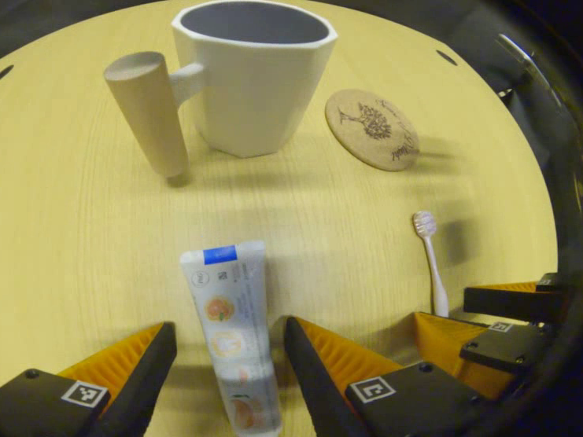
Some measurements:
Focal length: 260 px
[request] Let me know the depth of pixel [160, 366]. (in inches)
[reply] 3.6 in, roughly.
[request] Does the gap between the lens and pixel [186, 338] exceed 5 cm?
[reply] yes
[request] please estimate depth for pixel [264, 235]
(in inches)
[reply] Close to 6.6 in.
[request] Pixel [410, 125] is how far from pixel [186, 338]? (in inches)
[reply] They're about 12.1 in apart.
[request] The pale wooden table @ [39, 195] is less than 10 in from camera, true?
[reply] yes
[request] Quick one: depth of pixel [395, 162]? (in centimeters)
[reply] I'd estimate 21.5 cm.
